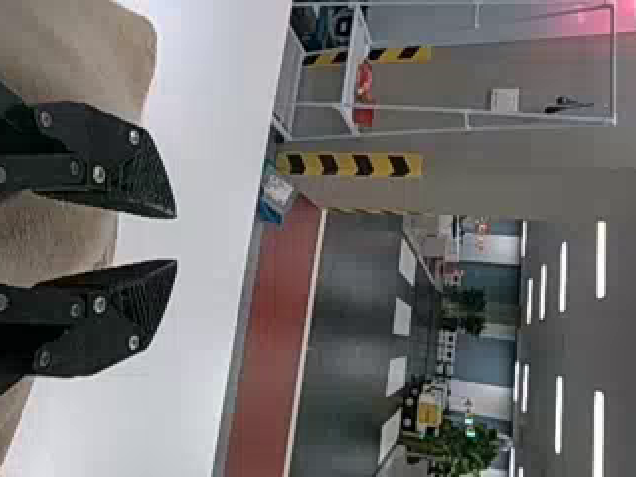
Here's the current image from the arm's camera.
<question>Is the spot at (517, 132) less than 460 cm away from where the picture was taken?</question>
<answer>Yes.</answer>
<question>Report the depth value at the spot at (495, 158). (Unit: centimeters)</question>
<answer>200 cm.</answer>
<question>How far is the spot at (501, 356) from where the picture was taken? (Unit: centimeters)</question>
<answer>1354 cm.</answer>
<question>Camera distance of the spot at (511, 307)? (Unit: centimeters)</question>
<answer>1370 cm.</answer>
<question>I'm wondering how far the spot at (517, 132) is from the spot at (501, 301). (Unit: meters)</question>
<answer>13.08 m.</answer>
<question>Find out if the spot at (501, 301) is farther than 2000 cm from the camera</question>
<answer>No.</answer>
